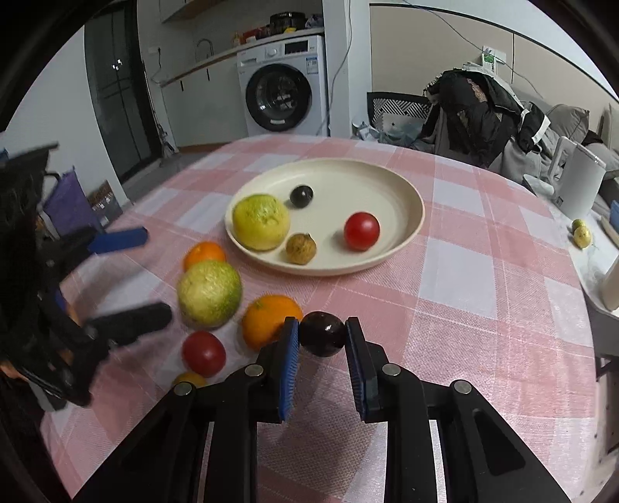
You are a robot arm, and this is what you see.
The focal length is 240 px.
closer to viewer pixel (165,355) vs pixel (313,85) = pixel (165,355)
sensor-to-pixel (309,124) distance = 1227 mm
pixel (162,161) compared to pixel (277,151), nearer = pixel (277,151)
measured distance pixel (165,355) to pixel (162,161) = 2495 mm
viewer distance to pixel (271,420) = 64 mm
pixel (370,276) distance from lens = 179 mm
